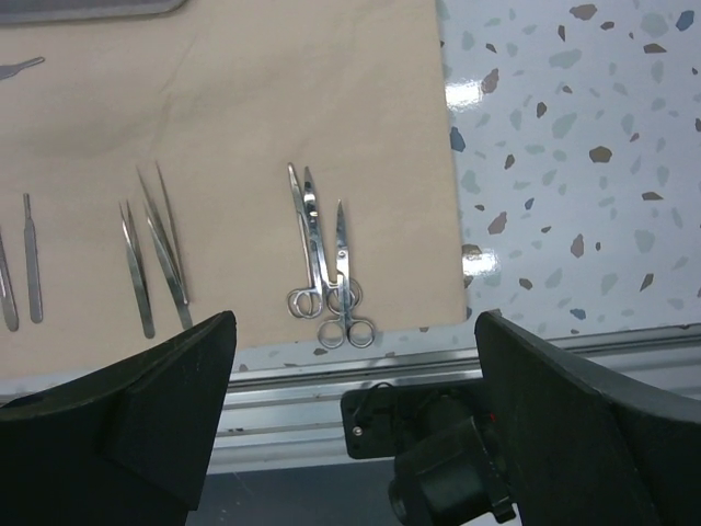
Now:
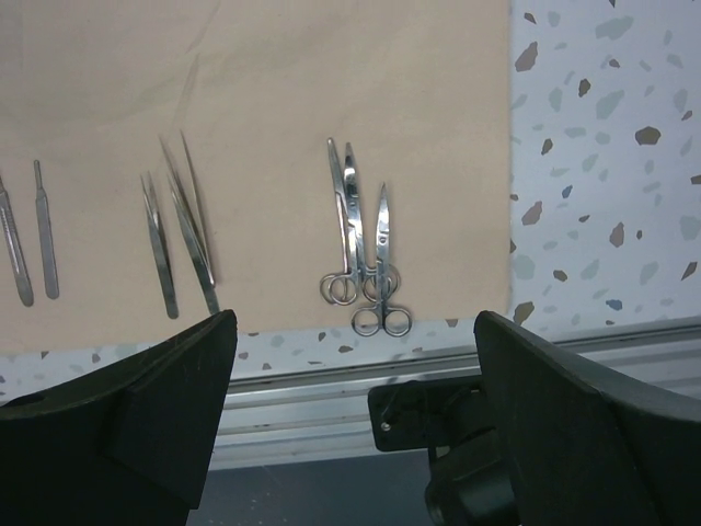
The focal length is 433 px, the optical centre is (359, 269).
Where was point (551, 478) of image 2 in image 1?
on the gripper
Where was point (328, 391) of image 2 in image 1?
[302, 395]
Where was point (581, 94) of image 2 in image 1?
[538, 116]
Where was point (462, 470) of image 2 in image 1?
[424, 460]
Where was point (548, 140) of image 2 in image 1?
[510, 156]
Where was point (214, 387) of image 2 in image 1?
on the gripper
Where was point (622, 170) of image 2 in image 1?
[579, 185]
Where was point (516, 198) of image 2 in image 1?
[482, 209]
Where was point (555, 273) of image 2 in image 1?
[521, 281]
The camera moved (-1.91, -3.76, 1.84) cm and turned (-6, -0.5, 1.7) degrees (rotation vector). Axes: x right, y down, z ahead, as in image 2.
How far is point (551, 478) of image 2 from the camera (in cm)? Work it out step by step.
Match in image 1: it moves with the camera, so can't triangulate
Estimated depth ≈ 9.1 cm
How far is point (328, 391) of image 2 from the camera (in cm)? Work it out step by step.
Match in image 1: (302, 395)
Lens distortion: small
Without the rotation = (302, 395) rotated by (6, 0.5, -1.7) degrees = (310, 349)
Disparity in y = 349 − 391 = -42 px
Pixels from centre = 349 − 269 = 80 px
Depth = (focal length × move down − pixels from centre × move ahead) / disparity = (433 × (-3.76) − 80 × 1.84) / (-42) = (-1628.08 − 147.2) / (-42) = -1775.28 / (-42) = 42.3 cm
